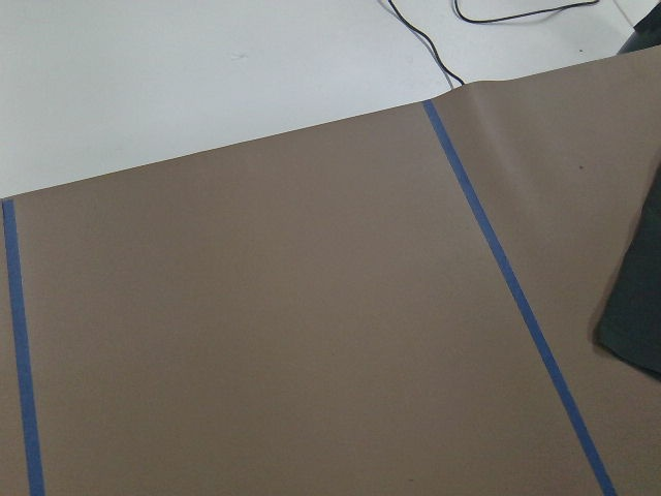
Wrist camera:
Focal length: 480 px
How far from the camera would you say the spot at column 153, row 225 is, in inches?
16.5 in
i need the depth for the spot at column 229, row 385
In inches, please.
14.8 in
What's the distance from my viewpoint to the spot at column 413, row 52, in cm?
64.6 cm
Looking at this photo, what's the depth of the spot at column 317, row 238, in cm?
42.6 cm
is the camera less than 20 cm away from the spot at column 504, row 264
Nope
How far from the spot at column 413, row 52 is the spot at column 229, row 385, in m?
0.499 m
